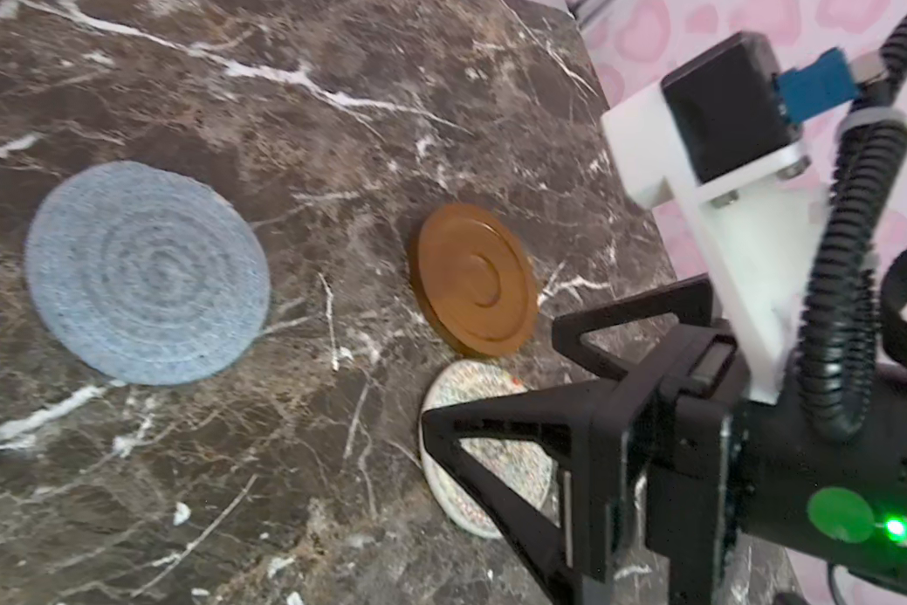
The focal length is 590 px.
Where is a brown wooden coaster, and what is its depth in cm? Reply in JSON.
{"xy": [472, 267], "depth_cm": 42.2}
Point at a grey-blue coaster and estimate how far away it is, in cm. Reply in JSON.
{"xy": [146, 260], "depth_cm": 28.5}
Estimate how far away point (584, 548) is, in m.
0.155
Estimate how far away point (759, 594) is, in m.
0.525
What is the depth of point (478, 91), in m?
0.510
